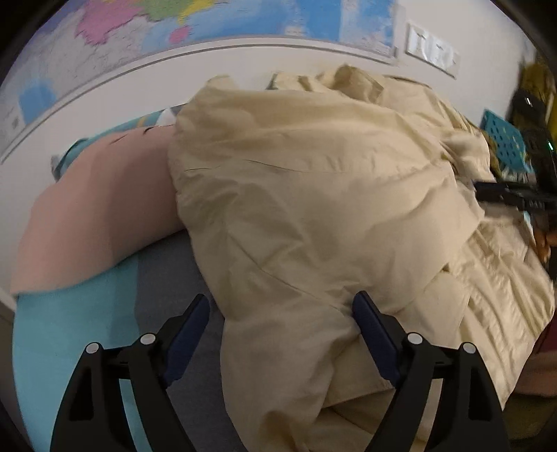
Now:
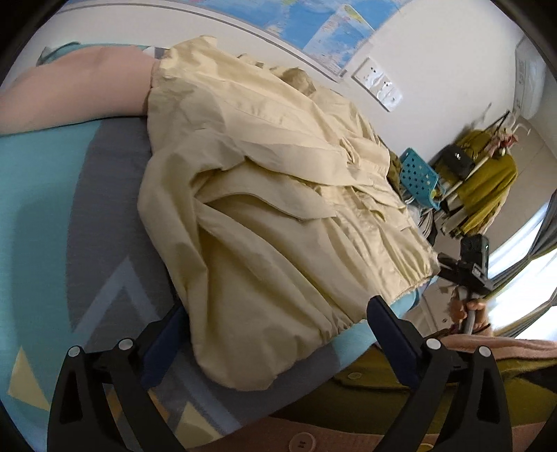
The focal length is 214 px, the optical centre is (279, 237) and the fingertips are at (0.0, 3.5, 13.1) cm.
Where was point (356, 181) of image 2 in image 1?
[478, 219]
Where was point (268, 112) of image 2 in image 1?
[353, 156]
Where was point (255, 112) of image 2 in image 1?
[335, 166]
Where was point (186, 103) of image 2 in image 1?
[233, 220]
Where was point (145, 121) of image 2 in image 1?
[192, 242]
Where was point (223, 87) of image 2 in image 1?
[275, 142]
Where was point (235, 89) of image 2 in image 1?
[293, 140]
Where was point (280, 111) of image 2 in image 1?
[366, 147]
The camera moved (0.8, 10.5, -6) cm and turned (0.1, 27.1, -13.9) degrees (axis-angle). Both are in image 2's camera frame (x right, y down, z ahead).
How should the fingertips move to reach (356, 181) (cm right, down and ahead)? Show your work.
In image 1: (478, 219)
Lens distortion: too large to triangulate
Estimated depth ≈ 30.1 cm
Right of the camera ≈ 11.5 cm
Down from the camera ≈ -8.4 cm
Offset = (right, down, depth) - fingertips = (11.5, -8.4, 30.1) - (0.0, 3.5, 13.1) = (11.5, -11.9, 17.0) cm
Would closing now pinch that exact spot? no
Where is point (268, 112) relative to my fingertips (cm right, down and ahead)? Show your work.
In image 1: (353, 156)
Lens distortion: too large to triangulate
Estimated depth ≈ 24.4 cm
Right of the camera ≈ -1.5 cm
Down from the camera ≈ -16.1 cm
Offset = (right, down, depth) - fingertips = (-1.5, -16.1, 24.4) - (0.0, 3.5, 13.1) = (-1.5, -19.6, 11.3) cm
Would closing now pinch that exact spot? no
